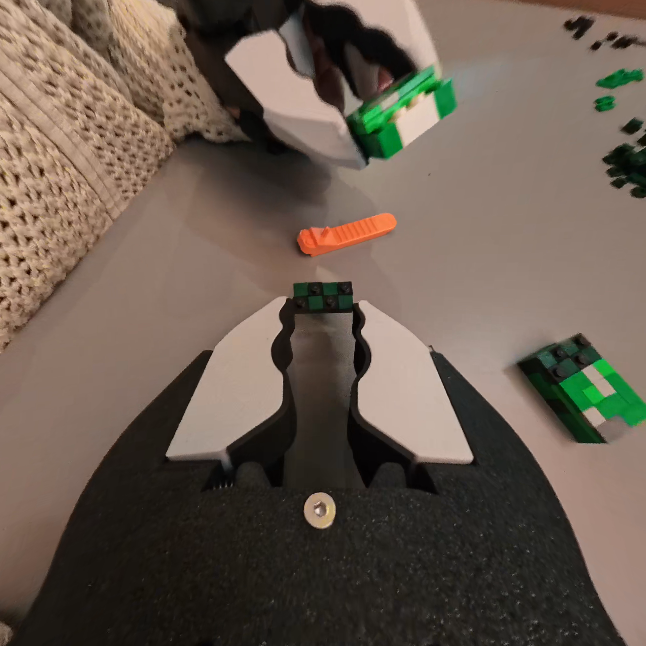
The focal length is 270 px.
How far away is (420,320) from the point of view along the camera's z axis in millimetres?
173

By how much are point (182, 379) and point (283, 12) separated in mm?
196

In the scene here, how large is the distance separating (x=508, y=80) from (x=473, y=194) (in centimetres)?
17.9

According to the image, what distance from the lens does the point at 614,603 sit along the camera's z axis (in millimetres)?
118

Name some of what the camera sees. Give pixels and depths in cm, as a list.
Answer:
- cream knitted sleeve [70,157]: 16.0 cm
- orange brick separator [346,234]: 19.2 cm

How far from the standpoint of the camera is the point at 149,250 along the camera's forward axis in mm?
193

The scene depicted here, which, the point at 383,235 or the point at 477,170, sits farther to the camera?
the point at 477,170

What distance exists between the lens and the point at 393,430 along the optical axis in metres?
0.068

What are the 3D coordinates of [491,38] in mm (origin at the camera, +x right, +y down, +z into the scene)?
(198, -334, 319)

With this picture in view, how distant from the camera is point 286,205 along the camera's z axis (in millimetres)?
212

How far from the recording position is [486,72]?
0.951 feet

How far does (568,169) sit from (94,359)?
0.383 meters

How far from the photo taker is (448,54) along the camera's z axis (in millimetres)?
305

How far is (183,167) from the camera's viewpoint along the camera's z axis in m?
0.228

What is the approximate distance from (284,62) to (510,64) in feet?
1.054

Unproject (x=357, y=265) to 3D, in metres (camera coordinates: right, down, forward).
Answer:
(0.024, -0.040, 0.190)

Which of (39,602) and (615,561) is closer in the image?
(39,602)

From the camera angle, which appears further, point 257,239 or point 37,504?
point 257,239
